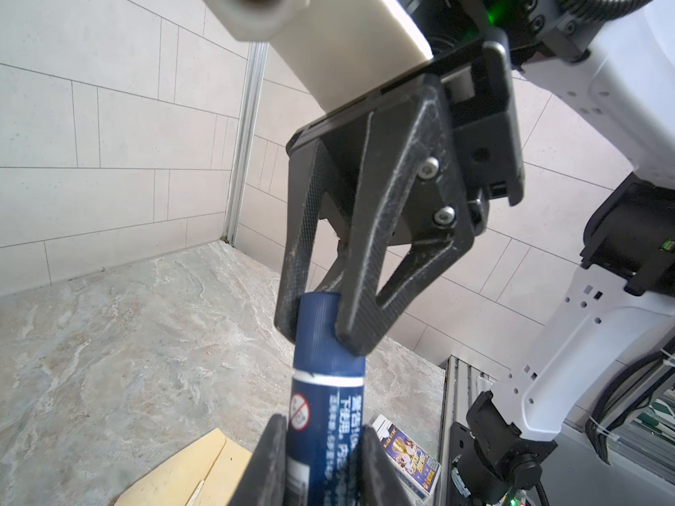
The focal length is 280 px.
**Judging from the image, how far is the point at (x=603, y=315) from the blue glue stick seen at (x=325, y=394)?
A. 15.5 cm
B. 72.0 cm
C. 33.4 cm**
C

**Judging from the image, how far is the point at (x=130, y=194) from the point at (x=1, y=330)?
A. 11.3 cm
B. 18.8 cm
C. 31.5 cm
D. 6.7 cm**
C

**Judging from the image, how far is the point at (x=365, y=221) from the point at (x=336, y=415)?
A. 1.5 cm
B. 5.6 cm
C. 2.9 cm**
B

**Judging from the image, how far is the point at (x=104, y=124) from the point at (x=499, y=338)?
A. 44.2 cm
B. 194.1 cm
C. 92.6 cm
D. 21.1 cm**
C

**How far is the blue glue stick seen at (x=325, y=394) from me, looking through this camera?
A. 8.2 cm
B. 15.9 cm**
A

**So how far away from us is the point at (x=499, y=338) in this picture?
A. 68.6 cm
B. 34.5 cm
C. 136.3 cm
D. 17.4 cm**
A

